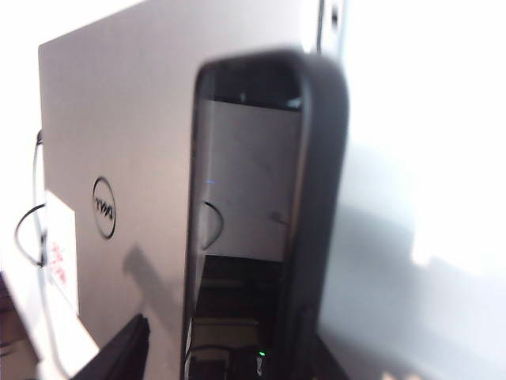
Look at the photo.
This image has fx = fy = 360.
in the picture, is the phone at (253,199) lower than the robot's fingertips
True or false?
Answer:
False.
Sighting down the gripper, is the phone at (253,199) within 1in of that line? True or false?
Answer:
true
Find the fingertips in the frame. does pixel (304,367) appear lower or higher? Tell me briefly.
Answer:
Pixel (304,367) is lower in the frame.
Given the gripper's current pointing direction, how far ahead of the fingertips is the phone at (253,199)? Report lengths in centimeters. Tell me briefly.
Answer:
The axial distance from the jaws to the phone at (253,199) is 4.4cm.
